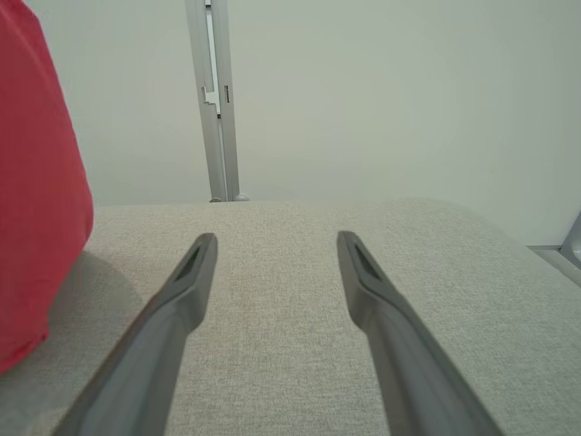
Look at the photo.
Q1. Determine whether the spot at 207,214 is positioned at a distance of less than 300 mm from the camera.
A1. No

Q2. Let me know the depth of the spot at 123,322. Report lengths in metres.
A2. 0.237 m

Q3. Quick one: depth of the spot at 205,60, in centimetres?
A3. 60.8 cm

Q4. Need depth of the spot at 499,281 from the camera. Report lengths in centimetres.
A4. 32.0 cm

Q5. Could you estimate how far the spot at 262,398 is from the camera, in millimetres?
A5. 197 mm

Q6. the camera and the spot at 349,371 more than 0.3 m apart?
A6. No

